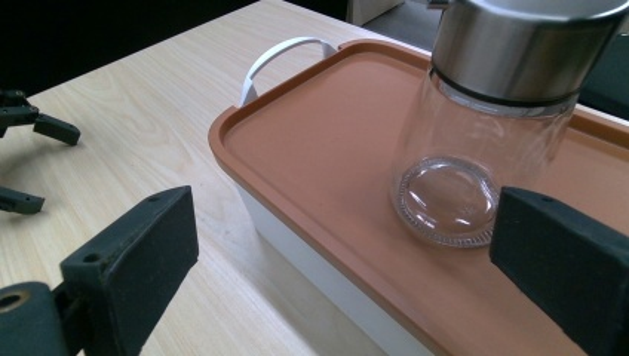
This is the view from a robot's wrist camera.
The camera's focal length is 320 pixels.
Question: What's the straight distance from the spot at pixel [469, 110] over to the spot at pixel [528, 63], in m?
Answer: 0.023 meters

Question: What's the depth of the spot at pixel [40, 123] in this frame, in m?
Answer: 0.339 meters

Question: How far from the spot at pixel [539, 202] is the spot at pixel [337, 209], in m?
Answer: 0.105 meters

